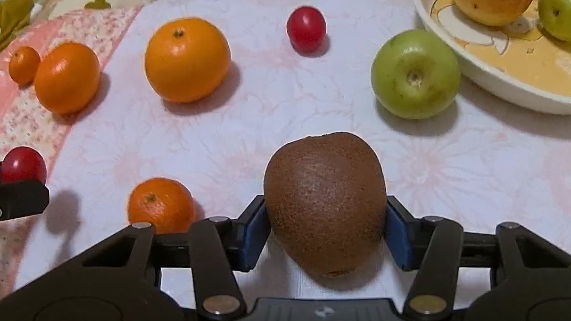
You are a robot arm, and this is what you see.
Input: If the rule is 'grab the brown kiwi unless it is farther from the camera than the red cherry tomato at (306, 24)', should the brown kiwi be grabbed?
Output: yes
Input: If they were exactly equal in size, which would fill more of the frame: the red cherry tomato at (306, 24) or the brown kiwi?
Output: the brown kiwi
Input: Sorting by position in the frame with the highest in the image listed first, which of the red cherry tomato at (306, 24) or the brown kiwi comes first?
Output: the red cherry tomato
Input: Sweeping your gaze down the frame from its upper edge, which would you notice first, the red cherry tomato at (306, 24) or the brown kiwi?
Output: the red cherry tomato
